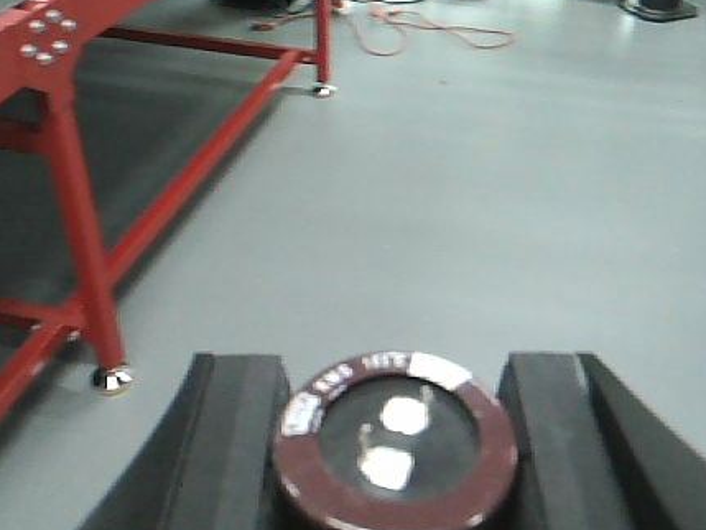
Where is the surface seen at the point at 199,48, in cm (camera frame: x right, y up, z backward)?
(-48.2, 68.3, -255.1)

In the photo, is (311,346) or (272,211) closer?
(311,346)

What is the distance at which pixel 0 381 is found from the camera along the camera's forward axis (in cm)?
144.6

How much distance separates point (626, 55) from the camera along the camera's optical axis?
2.71 m

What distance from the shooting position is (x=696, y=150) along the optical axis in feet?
7.29

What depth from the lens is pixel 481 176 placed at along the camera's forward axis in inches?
84.33

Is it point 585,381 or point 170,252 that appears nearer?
point 585,381

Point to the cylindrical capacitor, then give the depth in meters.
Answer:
[394,441], 0.102 meters

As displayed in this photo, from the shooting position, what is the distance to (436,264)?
1863 millimetres

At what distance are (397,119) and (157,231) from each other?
881 mm

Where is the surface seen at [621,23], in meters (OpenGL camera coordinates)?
(0.992, 0.891, -2.920)

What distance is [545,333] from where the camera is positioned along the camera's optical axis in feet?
5.52

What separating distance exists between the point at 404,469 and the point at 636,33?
305.6 cm

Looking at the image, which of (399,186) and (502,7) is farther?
(502,7)

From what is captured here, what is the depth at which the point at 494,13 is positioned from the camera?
303.1 centimetres

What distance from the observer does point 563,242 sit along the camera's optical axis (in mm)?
1917

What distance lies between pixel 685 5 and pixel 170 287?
2.26m

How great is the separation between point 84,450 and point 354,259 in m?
0.70
